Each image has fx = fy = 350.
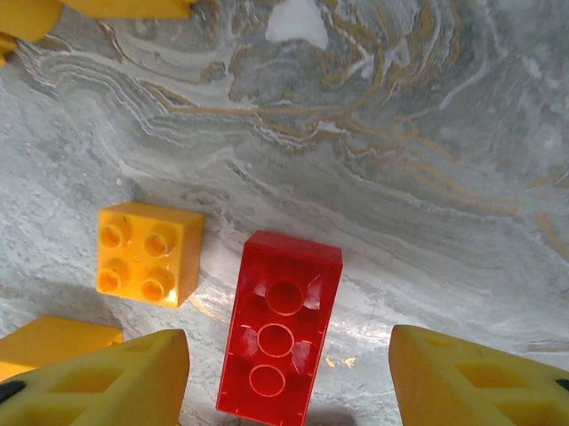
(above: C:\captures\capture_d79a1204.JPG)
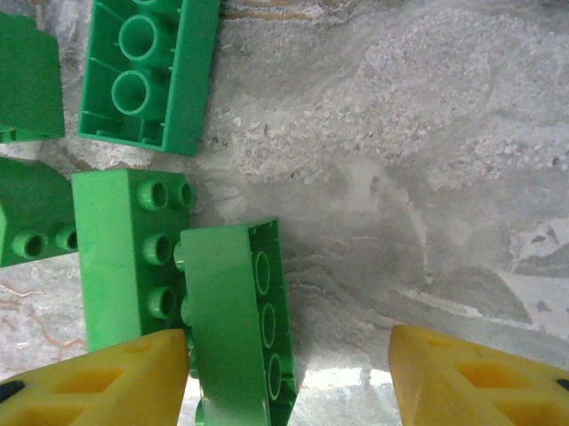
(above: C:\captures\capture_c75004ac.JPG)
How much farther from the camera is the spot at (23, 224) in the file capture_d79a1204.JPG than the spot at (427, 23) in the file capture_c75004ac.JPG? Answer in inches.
1.6 in
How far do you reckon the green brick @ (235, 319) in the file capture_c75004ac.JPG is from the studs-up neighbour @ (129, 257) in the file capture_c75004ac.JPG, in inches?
about 1.4 in
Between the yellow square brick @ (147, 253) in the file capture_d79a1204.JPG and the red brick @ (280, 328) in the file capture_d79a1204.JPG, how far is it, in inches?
about 2.0 in
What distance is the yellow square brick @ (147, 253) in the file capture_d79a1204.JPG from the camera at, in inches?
about 4.6 in
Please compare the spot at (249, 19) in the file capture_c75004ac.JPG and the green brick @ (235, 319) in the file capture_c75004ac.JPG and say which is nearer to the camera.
the green brick @ (235, 319) in the file capture_c75004ac.JPG
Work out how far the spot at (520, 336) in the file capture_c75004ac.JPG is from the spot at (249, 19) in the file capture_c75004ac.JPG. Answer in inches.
about 5.2 in
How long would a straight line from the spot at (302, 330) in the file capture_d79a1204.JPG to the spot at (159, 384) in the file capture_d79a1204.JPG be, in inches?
about 2.0 in
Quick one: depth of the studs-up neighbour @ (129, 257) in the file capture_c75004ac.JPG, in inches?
about 3.8 in
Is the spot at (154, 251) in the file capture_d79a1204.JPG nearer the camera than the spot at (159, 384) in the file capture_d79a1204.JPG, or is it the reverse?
the spot at (159, 384) in the file capture_d79a1204.JPG
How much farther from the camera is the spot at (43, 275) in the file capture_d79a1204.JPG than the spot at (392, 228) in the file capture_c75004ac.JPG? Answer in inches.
1.6 in
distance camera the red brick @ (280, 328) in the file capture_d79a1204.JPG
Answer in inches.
about 4.5 in
